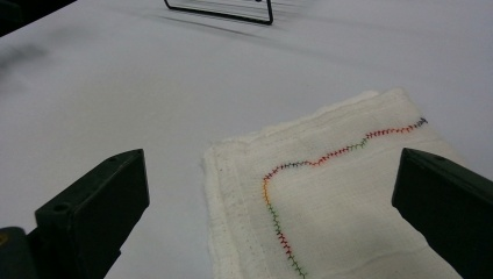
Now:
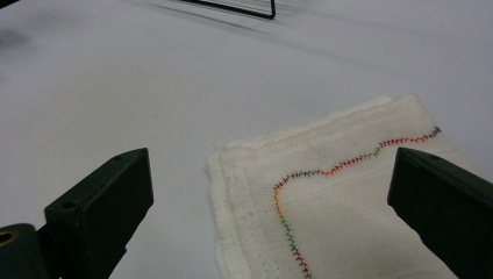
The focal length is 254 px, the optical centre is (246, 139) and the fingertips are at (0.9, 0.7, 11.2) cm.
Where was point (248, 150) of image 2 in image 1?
[240, 144]
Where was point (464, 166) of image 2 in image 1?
[450, 156]
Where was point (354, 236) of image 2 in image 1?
[336, 220]
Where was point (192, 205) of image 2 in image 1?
[187, 196]
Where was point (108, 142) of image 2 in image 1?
[113, 142]
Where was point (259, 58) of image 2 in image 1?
[256, 61]
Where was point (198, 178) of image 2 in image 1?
[194, 172]
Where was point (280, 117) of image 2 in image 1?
[272, 114]
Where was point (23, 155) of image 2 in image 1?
[37, 155]
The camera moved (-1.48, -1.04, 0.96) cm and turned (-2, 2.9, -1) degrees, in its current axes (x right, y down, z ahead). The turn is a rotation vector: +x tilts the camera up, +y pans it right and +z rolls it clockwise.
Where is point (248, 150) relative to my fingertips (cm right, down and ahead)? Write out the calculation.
Match in image 1: (240, 144)
Lens distortion: small
With the camera's turn undone = (240, 144) rotated by (2, -2.9, 1) degrees = (227, 135)
Parallax in x = 227 - 248 = -21 px
Pixels from centre = 227 - 246 = -19 px
Depth = (focal length * move right - pixels from centre * move ahead) / parallax = (254 * (-1.48) - (-19) * 0.96) / (-21) = (-375.92 - (-18.24)) / (-21) = -357.68 / (-21) = 17.0 cm
Right of the camera = (x - centre x) * depth / focal length = (248 - 246) * 17.0 / 254 = 0.1 cm
Down from the camera = (y - centre y) * depth / focal length = (150 - 139) * 17.0 / 254 = 0.7 cm
From the fingertips = (right, down, depth) - fingertips = (0.1, 0.7, 17.0) - (0.9, 0.7, 11.2) = (-0.8, 0.0, 5.8) cm
Between the fingers? no
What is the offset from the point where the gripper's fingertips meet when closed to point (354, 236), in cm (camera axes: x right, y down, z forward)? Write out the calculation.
Match in image 1: (336, 220)
Lens distortion: small
With the camera's turn undone = (336, 220) rotated by (2, -2.9, 1) degrees = (320, 211)
Parallax in x = 320 - 354 = -34 px
Pixels from centre = 320 - 246 = 74 px
Depth = (focal length * move right - pixels from centre * move ahead) / parallax = (254 * (-1.48) - 74 * 0.96) / (-34) = (-375.92 - 71.04) / (-34) = -446.96 / (-34) = 13.1 cm
Right of the camera = (x - centre x) * depth / focal length = (354 - 246) * 13.1 / 254 = 5.6 cm
Down from the camera = (y - centre y) * depth / focal length = (236 - 139) * 13.1 / 254 = 5.0 cm
From the fingertips = (right, down, depth) - fingertips = (5.6, 5.0, 13.1) - (0.9, 0.7, 11.2) = (4.7, 4.3, 1.9) cm
Between the fingers? no
